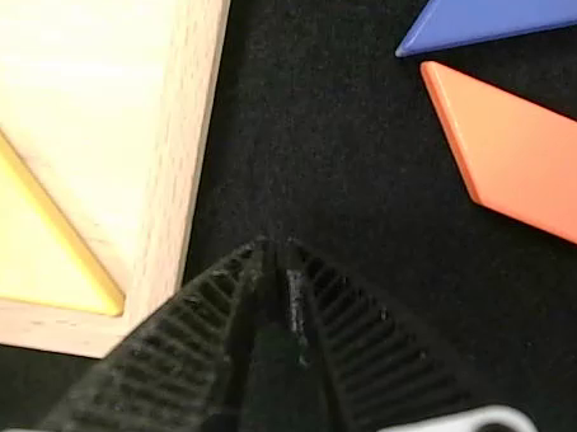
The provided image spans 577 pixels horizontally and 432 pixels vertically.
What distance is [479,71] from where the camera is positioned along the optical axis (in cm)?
13.5

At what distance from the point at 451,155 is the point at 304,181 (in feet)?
0.121

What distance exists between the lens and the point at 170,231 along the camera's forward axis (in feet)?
0.450

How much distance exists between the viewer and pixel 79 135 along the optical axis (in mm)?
140

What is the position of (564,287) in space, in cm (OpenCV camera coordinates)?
(6.9, 1.8, 13.9)

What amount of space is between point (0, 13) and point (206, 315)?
0.089 meters

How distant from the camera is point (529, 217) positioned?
0.427ft

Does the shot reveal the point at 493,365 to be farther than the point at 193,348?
Yes

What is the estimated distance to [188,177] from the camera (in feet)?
0.446

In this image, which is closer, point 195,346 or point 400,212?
point 195,346

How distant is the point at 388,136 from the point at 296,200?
1.07 inches

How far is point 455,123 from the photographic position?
5.09 inches

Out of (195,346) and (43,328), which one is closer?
(195,346)

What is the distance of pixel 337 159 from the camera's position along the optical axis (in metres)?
0.139

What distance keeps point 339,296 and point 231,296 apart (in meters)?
0.021

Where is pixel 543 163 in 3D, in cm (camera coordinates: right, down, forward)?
(6.0, -1.2, 12.9)

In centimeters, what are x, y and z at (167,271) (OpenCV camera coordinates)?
(-2.8, 1.3, 13.8)

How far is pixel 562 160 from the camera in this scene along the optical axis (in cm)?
12.9

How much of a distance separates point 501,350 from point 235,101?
0.090m

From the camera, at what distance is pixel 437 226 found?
13.9cm

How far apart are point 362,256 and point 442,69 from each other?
0.159 feet
